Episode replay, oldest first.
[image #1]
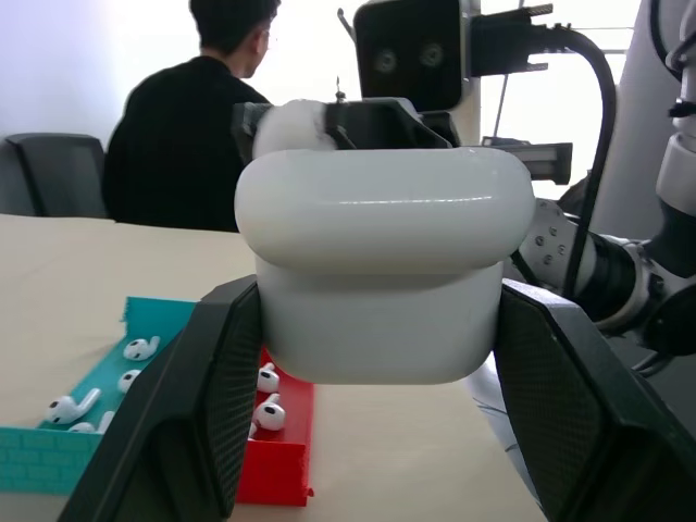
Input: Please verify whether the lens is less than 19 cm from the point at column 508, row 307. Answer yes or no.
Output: yes
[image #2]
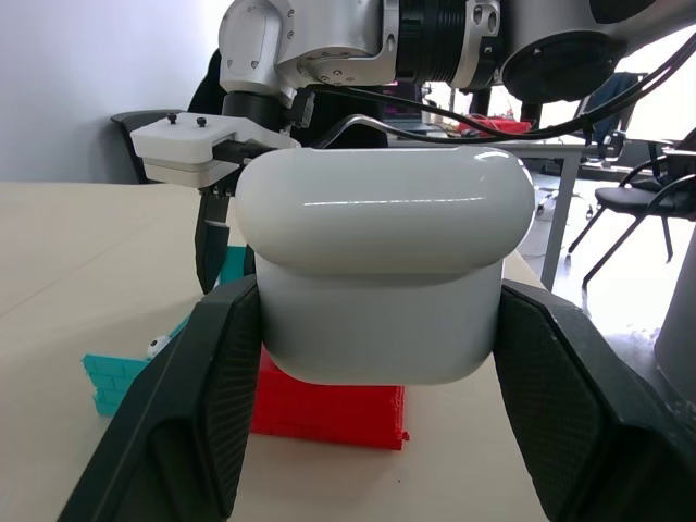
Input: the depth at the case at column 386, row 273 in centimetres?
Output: Roughly 8.0 cm.
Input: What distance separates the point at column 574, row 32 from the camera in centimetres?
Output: Maybe 23.2 cm.
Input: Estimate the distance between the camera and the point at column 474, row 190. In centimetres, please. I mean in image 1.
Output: Estimated at 7.1 cm.
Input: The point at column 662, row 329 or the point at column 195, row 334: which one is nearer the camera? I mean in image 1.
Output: The point at column 195, row 334 is closest.
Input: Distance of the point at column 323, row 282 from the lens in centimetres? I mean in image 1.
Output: It's roughly 8.2 cm from the lens.
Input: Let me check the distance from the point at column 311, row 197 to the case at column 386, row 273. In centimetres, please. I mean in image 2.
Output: ~2.0 cm
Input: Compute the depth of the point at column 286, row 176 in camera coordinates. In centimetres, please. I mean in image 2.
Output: Estimated at 7.7 cm.
